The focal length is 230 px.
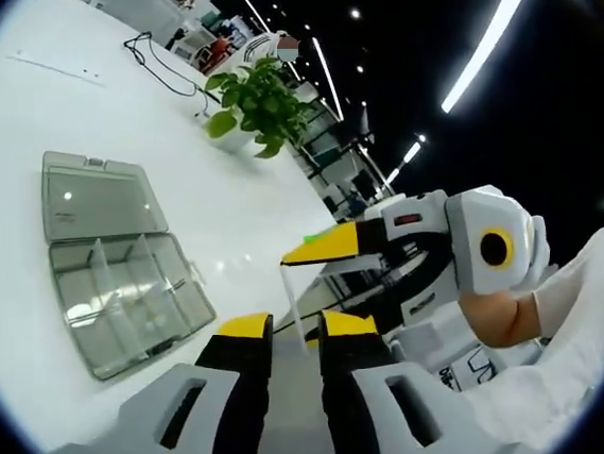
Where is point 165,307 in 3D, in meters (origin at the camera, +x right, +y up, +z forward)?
(-0.159, -0.098, 0.215)

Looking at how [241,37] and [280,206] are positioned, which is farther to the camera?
[241,37]

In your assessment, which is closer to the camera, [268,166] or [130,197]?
[130,197]

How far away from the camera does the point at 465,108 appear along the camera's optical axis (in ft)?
7.00

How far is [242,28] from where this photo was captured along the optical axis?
3402mm

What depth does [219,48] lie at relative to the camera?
2.97 m

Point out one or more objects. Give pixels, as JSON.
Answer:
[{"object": "divider", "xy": [290, 290]}]

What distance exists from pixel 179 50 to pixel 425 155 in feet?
15.29

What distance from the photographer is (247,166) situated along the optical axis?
0.76 m

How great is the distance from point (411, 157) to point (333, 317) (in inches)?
206.39

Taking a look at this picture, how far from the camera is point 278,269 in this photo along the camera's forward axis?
526mm

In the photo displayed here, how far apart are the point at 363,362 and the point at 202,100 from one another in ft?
3.06

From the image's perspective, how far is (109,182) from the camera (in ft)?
0.64

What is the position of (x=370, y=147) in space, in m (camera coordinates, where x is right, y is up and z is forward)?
(1.847, 2.088, 5.476)

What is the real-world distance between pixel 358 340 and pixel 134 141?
433mm

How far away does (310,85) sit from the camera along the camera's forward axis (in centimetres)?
477.2

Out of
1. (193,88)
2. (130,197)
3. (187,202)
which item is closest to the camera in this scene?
(130,197)

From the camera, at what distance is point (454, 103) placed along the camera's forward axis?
1.80 meters
